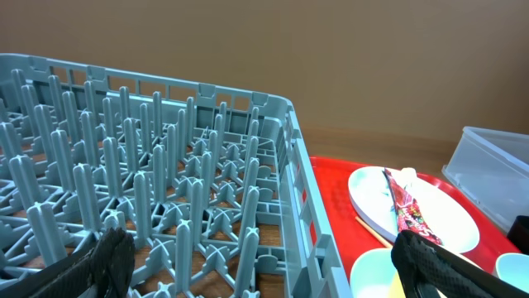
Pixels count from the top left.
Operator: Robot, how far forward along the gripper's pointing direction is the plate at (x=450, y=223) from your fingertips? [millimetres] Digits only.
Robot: 240
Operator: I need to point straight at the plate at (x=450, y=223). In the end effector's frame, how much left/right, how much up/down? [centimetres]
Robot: 27.9 right, then 20.2 down
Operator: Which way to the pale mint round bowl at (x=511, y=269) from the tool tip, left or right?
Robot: right
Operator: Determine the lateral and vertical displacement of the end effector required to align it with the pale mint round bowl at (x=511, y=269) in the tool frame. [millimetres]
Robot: 281 right, then 183 down
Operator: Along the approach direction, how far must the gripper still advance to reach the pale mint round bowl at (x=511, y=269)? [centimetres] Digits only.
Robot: 14.2
